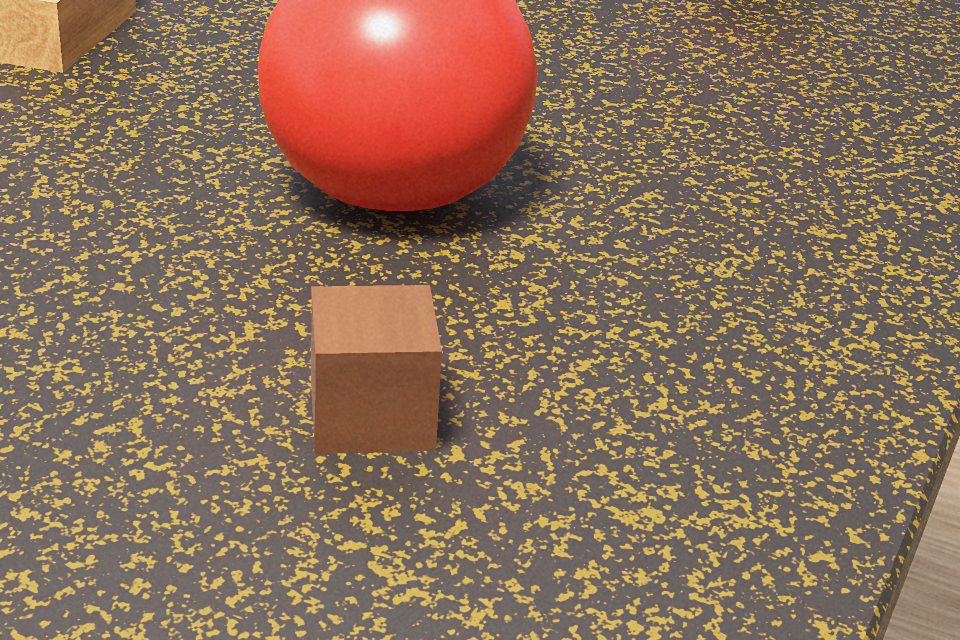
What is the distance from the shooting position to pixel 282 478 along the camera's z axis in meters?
0.36

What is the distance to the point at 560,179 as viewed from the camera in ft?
1.64

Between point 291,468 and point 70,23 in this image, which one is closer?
point 291,468

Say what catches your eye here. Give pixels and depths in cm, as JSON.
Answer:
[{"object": "block", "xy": [374, 369], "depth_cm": 36.0}]

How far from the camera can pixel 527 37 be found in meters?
0.45

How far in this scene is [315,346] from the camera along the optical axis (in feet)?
1.17

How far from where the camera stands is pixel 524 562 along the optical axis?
34.3cm

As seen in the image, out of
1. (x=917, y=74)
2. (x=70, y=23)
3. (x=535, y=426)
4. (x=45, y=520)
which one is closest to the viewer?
(x=45, y=520)

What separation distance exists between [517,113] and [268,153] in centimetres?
9.7

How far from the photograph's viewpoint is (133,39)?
0.57 m

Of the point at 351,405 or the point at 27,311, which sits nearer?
the point at 351,405

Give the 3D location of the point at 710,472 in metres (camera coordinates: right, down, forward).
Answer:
(0.056, 0.037, 0.375)

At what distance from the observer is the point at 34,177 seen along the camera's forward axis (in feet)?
1.57

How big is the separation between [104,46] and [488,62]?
0.637 feet

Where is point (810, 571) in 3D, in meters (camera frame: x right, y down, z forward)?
(0.074, 0.057, 0.347)

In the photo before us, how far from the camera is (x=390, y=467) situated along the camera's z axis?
1.210 feet

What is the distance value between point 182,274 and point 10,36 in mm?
158

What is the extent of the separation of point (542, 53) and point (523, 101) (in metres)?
0.14
